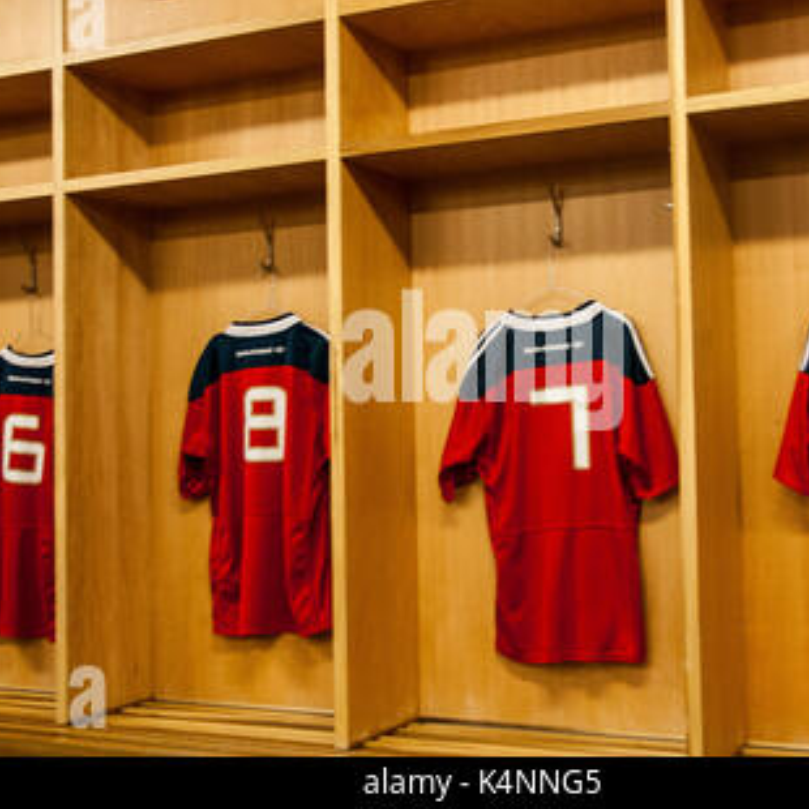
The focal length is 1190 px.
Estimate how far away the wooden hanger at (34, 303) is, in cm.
319.9
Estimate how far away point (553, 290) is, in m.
2.65
